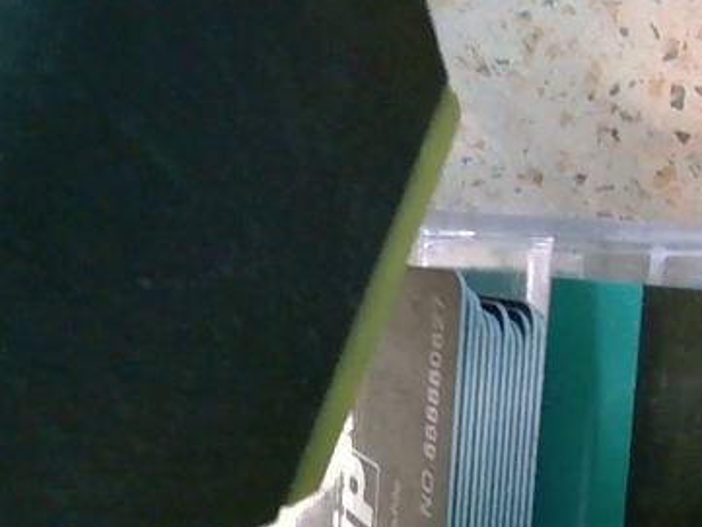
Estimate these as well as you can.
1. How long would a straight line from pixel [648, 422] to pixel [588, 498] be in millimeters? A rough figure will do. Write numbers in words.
twelve millimetres
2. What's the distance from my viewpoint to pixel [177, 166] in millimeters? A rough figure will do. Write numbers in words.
forty-two millimetres
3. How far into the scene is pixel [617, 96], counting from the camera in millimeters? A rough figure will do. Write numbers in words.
one hundred forty-three millimetres
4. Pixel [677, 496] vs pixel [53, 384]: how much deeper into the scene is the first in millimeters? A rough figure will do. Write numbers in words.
forty-nine millimetres
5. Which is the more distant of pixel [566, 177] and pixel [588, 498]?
pixel [566, 177]
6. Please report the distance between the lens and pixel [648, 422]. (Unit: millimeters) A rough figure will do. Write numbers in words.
eighty-nine millimetres
